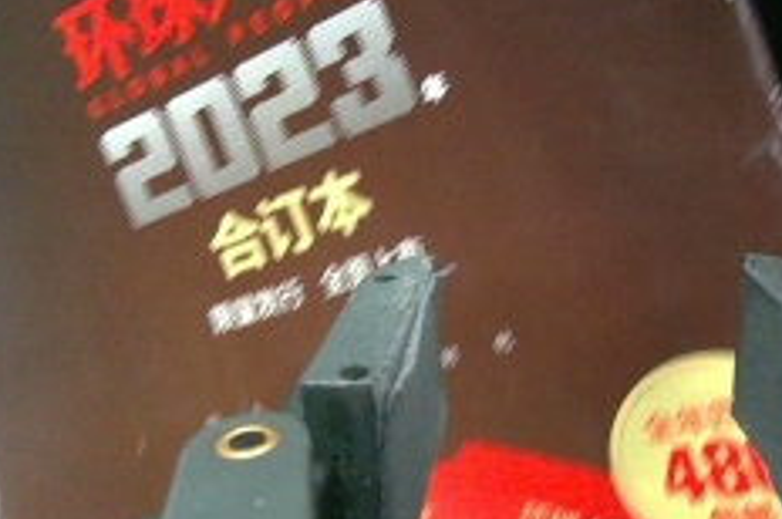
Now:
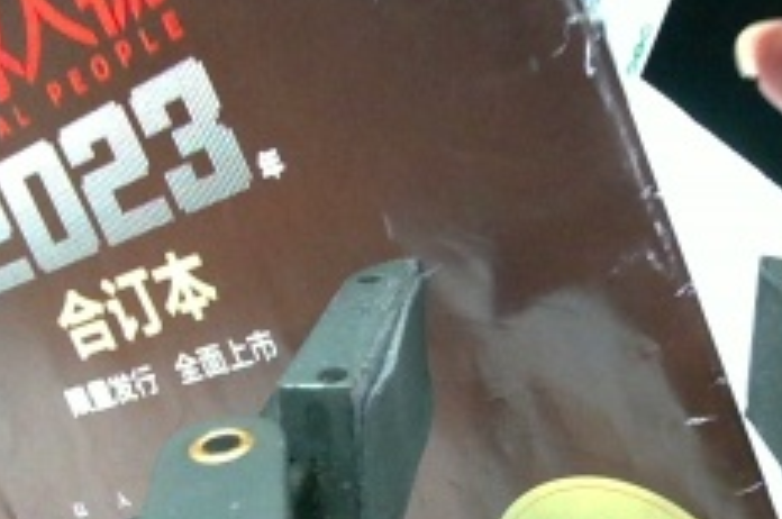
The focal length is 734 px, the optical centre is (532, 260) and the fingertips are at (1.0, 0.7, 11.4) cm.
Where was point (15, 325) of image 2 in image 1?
[168, 249]
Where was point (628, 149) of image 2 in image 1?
[759, 59]
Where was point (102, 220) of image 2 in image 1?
[266, 147]
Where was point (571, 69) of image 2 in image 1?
out of view
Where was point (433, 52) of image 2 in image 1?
out of view
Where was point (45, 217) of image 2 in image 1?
[210, 146]
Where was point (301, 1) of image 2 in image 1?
out of view
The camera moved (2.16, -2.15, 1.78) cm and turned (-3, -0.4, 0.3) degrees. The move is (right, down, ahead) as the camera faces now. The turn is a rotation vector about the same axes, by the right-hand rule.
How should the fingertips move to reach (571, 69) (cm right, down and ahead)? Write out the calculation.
Match in image 1: out of view, so can't triangulate
Depth ≈ 9.3 cm
Right of the camera = (x − centre x) × depth / focal length = (571 − 532) × 9.3 / 734 = 0.5 cm
Down from the camera = (y − centre y) × depth / focal length = (69 − 260) × 9.3 / 734 = -2.4 cm
Offset = (right, down, depth) − fingertips = (0.5, -2.4, 9.3) − (1.0, 0.7, 11.4) = (-0.5, -3.1, -2.1) cm
Would closing now pinch that exact spot? no
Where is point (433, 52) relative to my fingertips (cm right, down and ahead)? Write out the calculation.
Match in image 1: out of view, so can't triangulate
Depth ≈ 9.2 cm
Right of the camera = (x − centre x) × depth / focal length = (433 − 532) × 9.2 / 734 = -1.2 cm
Down from the camera = (y − centre y) × depth / focal length = (52 − 260) × 9.2 / 734 = -2.6 cm
Offset = (right, down, depth) − fingertips = (-1.2, -2.6, 9.2) − (1.0, 0.7, 11.4) = (-2.2, -3.3, -2.2) cm
Would closing now pinch that exact spot? no
